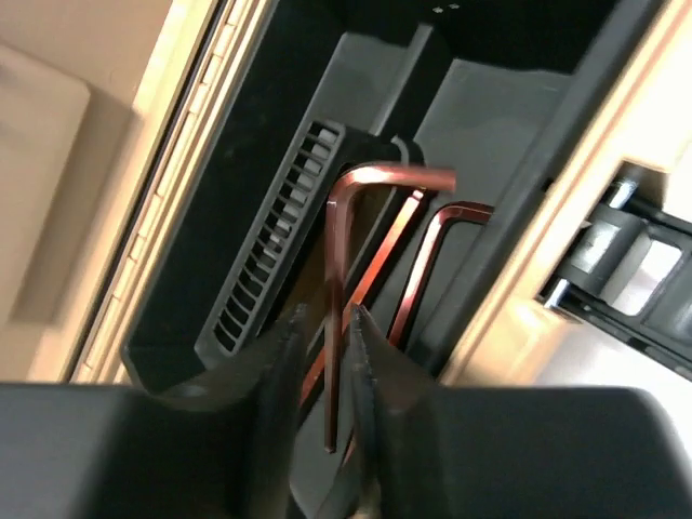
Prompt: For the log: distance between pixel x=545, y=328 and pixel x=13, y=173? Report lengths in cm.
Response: 29.2 centimeters.

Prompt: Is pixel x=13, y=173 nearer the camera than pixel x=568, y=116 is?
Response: No.

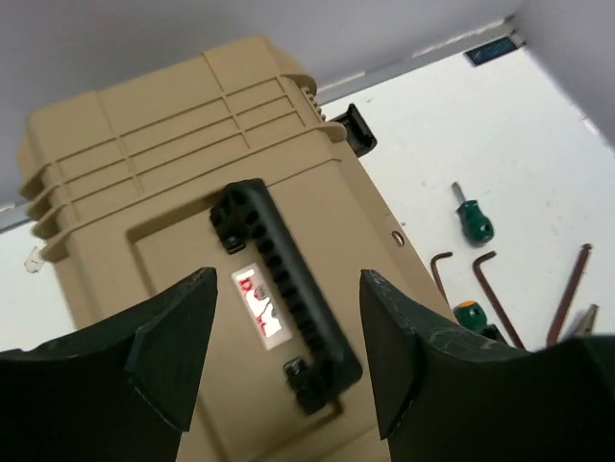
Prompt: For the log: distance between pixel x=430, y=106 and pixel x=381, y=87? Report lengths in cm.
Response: 8.2 centimeters.

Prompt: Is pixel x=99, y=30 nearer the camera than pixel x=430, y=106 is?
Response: Yes.

